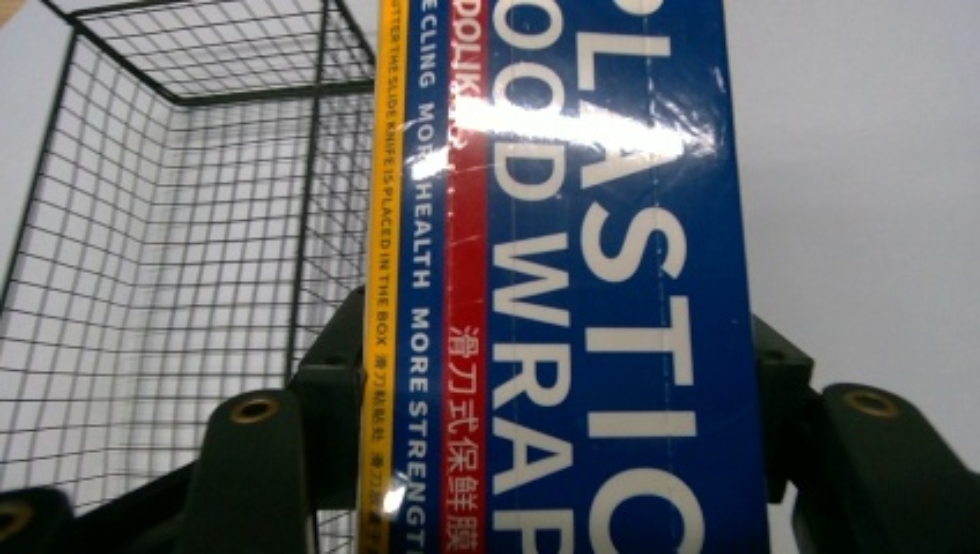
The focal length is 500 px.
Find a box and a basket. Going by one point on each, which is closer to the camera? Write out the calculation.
Box: pixel (562, 402), depth ≈ 5.9 cm
Basket: pixel (188, 264), depth ≈ 29.6 cm
Depths: 5.9 < 29.6
Closer: box
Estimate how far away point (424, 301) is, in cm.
6.1
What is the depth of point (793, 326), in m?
0.237
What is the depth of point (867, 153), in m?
0.252
